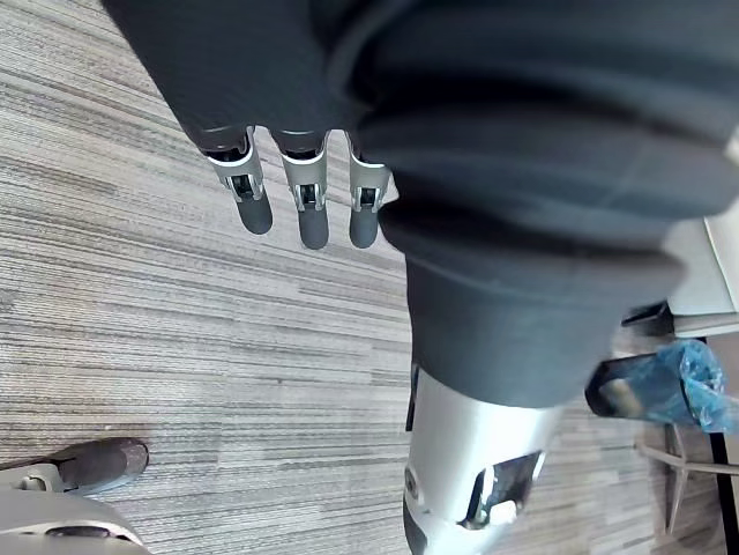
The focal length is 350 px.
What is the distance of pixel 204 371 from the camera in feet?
1.844

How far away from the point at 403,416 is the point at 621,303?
724mm

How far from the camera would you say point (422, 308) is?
77mm

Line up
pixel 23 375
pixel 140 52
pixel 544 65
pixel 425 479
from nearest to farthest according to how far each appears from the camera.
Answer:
1. pixel 544 65
2. pixel 140 52
3. pixel 425 479
4. pixel 23 375

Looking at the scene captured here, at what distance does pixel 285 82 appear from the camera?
0.069 meters

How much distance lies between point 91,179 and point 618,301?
66.6cm

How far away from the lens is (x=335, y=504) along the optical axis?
0.645 meters

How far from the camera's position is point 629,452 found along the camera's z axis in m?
1.154

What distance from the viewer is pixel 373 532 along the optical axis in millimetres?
675

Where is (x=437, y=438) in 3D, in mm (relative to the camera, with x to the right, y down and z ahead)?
(14, 37, 86)

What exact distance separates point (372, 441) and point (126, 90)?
0.739m

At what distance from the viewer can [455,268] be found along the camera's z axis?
62 millimetres

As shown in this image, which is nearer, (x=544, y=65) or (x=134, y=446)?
(x=544, y=65)

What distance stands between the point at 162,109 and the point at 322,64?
667 mm

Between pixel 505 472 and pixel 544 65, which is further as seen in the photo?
pixel 505 472

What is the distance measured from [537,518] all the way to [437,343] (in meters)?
1.055

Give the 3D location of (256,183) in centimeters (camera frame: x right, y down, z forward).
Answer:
(-5.2, -4.5, 15.0)

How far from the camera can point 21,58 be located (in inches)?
19.05

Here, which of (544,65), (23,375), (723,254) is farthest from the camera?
(723,254)

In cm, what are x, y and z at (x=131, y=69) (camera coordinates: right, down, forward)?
(-39.6, -35.0, 55.7)

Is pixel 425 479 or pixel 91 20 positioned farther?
pixel 91 20

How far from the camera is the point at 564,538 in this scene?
0.912 metres

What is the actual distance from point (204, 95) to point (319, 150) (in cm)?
6.5
